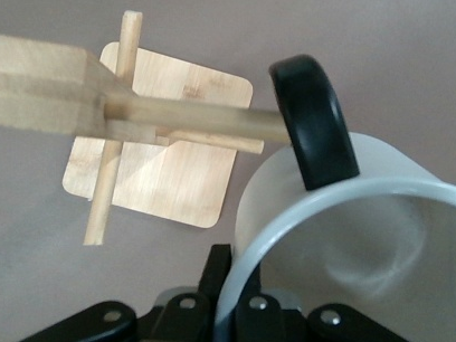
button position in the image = not in frame
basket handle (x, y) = no basket handle in view
